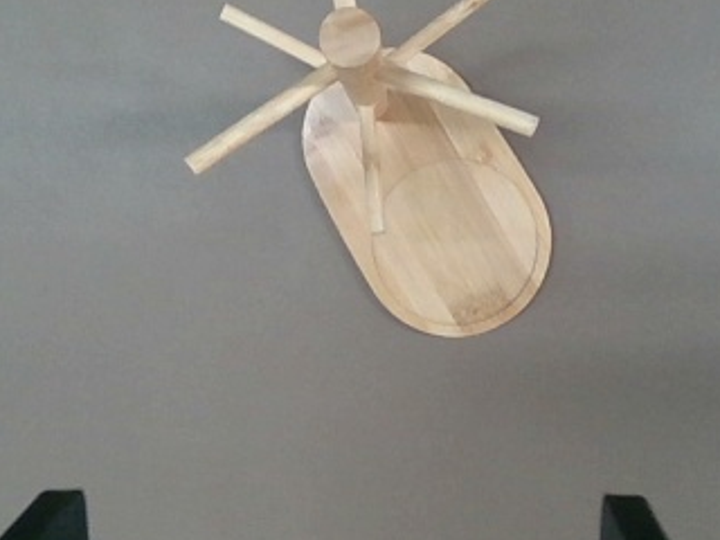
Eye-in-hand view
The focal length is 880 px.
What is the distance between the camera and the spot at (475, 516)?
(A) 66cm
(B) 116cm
A
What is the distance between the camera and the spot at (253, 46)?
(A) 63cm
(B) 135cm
A
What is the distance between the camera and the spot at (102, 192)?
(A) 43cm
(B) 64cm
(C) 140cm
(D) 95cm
B
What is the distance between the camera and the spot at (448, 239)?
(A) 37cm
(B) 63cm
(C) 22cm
B
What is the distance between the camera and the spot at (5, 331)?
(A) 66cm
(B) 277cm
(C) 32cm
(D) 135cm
A
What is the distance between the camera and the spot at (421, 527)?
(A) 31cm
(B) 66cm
B
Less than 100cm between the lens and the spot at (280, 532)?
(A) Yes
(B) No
A
